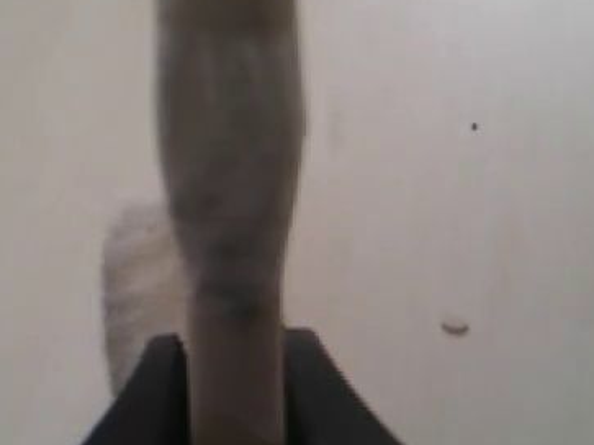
### Find the real distance, not the image one, between the spot at pixel x=426, y=102 and the spot at pixel x=40, y=298. Measure in m. No need to be exact.
0.10 meters

### how far away is the spot at pixel x=542, y=285 from the camera in this shot
Measure in m. No need to be exact.
0.17 meters

### Estimate how far the spot at pixel x=172, y=316 lies from the spot at pixel x=58, y=413 in the physical scene. Measure in m. No need to be exact.
0.03 meters

### Let me know the depth of the spot at pixel x=40, y=298. Measure in m. No need to be exact.
0.18 meters

### Estimate the distance from the camera to the spot at pixel x=172, y=316. Measure in m. No need to be exact.
0.17 meters

